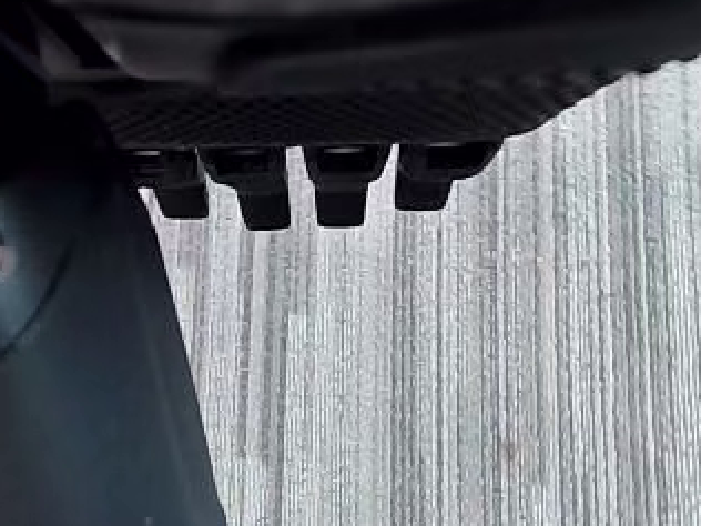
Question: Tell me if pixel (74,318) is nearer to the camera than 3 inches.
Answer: Yes.

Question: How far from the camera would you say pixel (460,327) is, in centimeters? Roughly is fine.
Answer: ~62 centimeters.

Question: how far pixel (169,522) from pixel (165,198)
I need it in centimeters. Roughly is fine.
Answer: ~7 centimeters.

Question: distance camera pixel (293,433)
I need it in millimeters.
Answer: ~625 millimeters.

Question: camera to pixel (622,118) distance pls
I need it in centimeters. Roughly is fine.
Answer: ~64 centimeters.

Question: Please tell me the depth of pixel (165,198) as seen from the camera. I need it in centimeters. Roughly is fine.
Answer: ~12 centimeters.

